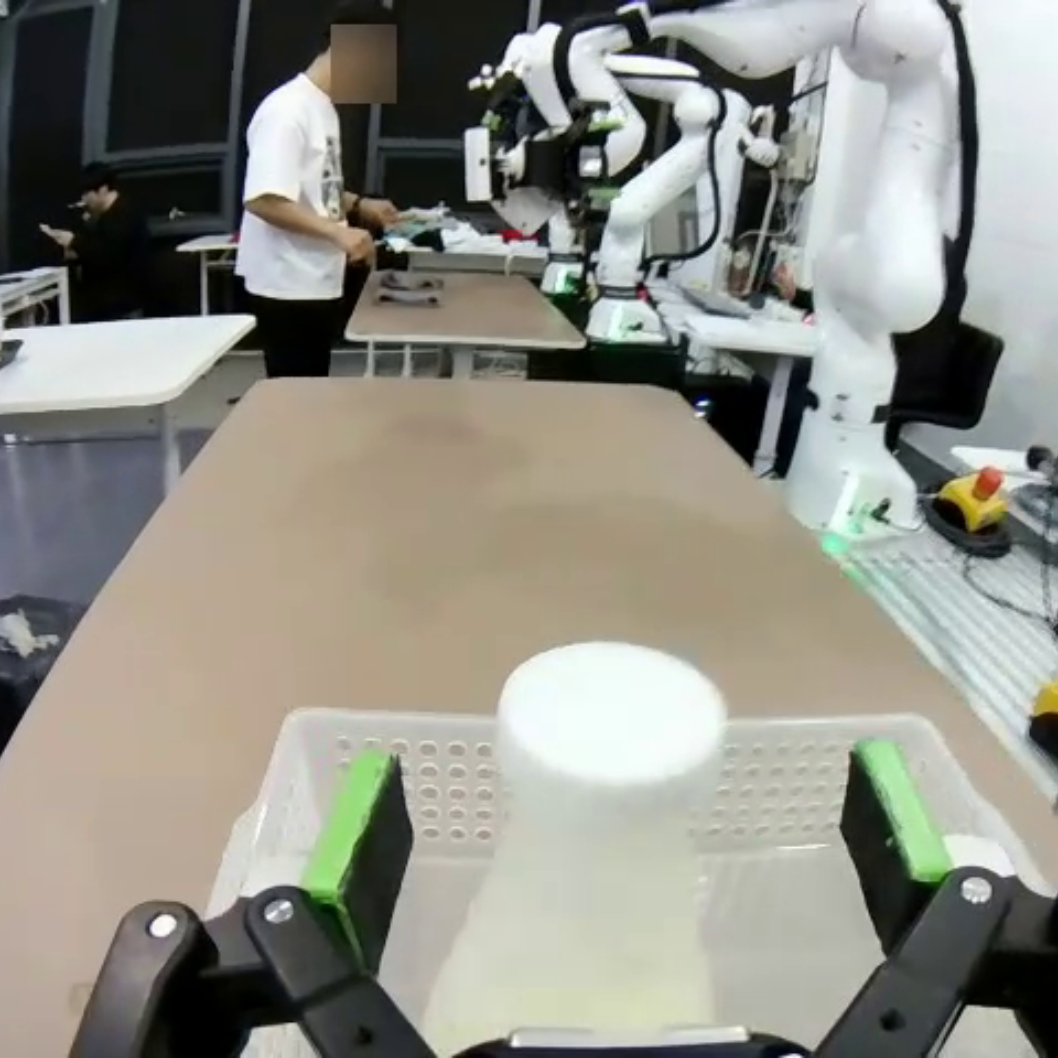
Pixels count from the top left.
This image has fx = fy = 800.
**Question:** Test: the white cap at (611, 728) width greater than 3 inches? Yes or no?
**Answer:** No

